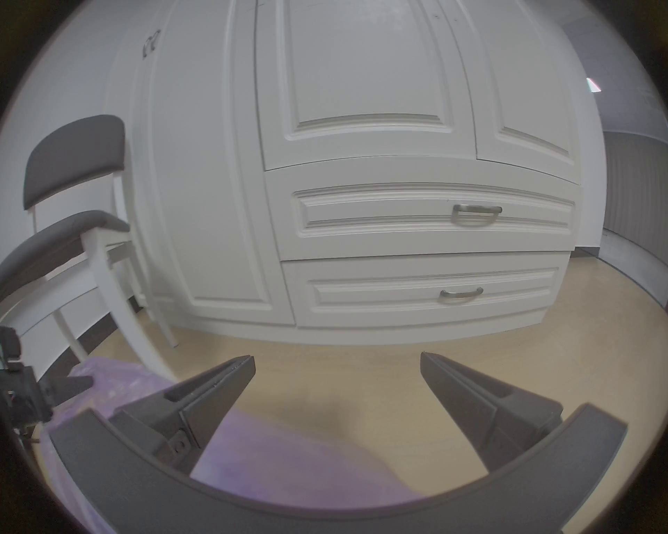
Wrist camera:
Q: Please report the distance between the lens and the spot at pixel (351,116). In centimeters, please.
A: About 25.1 cm
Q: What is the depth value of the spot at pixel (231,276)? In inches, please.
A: About 16.2 in
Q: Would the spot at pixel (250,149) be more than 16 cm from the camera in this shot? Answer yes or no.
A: Yes
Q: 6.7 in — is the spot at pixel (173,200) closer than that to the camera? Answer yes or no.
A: No
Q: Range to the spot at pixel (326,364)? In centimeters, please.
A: About 42.3 cm
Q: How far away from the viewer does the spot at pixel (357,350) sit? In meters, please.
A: About 0.456 m
